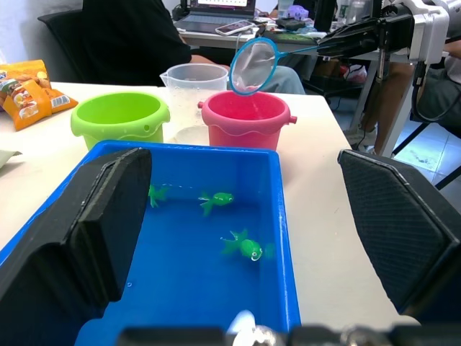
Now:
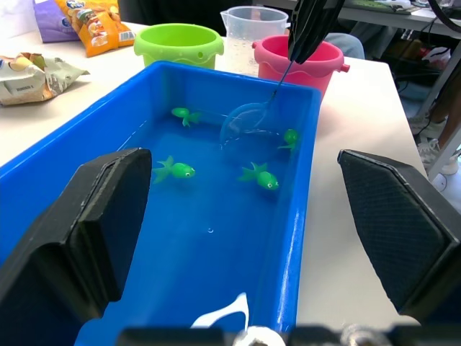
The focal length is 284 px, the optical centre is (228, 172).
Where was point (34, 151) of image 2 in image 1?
out of view
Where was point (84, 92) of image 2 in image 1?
[19, 178]
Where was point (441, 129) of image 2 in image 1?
[374, 137]
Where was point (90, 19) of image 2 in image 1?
[15, 89]
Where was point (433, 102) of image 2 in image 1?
[362, 113]
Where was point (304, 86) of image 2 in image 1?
[259, 149]
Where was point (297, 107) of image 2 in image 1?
[257, 171]
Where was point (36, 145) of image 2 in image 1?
out of view
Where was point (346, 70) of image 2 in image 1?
[294, 121]
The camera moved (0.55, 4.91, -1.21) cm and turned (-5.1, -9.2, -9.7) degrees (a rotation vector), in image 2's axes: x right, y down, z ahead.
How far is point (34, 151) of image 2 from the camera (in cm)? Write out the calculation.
Same point in image 1: out of view, so can't triangulate
Depth by eye: about 18.5 cm
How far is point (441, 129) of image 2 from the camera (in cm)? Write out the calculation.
Same point in image 1: (374, 137)
Lens distortion: small
With the camera's turn undone = (374, 137) rotated by (5.1, 9.2, 9.7) degrees = (446, 138)
Disparity in y = 138 - 129 = 9 px, too small to triangulate
Depth by eye: about 145.3 cm
